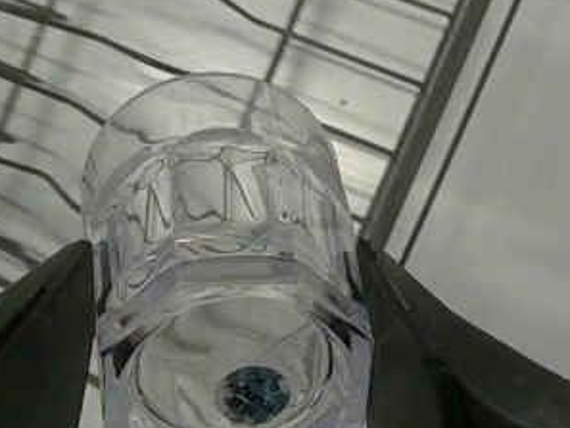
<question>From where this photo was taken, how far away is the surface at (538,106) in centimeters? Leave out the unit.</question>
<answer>31.9</answer>
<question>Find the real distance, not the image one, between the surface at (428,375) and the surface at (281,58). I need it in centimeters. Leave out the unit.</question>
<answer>26.7</answer>
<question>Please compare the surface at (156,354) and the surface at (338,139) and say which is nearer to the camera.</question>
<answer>surface at (156,354)</answer>
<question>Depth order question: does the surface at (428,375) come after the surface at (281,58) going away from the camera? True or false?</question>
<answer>false</answer>
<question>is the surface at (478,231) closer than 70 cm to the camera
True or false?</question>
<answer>true</answer>
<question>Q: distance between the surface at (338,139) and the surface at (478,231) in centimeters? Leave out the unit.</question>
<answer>7.2</answer>
